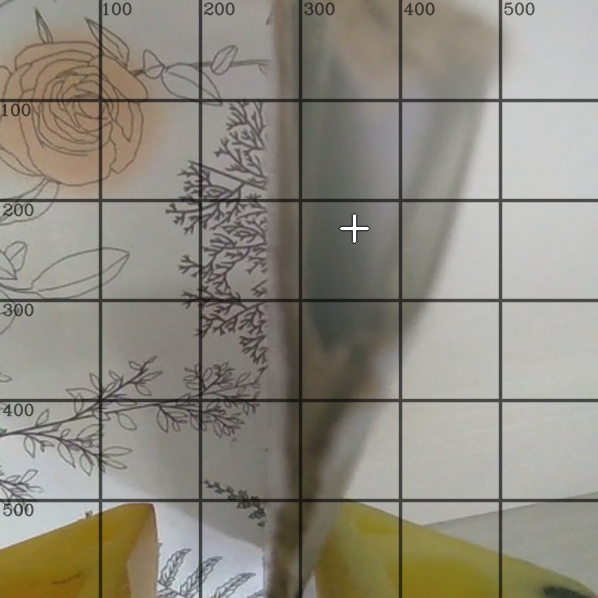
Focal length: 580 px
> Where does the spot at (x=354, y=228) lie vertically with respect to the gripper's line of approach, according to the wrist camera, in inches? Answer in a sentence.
The up/down offset of the spot at (x=354, y=228) from the tool axis, in the gripper frame, is 1.5 in up.
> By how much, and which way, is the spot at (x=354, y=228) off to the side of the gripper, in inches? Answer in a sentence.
The TCP must translate sideways to align with the spot at (x=354, y=228), by 1.0 in to the right.
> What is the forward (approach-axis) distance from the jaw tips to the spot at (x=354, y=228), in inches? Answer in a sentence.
Projected onto the approach axis, the distance from the fingertips to the spot at (x=354, y=228) comes to 1.7 in.
